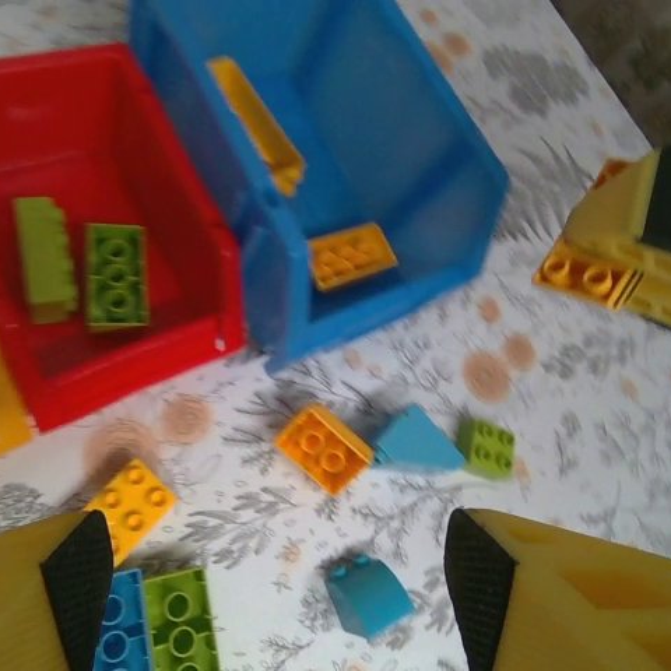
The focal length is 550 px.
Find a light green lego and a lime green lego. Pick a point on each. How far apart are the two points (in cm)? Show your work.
Light green lego: pixel (484, 443), depth ≈ 35.3 cm
Lime green lego: pixel (46, 264), depth ≈ 29.0 cm
Gap across the image ≈ 28.1 cm
Depth gap = 35.3 - 29.0 = 6.3 cm
Distance = √(gap across the image² + depth gap²) = √(28.1² + 6.3²) = 28.8 cm
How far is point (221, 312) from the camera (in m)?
0.301
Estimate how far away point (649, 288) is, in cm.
21.0
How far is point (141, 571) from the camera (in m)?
0.286
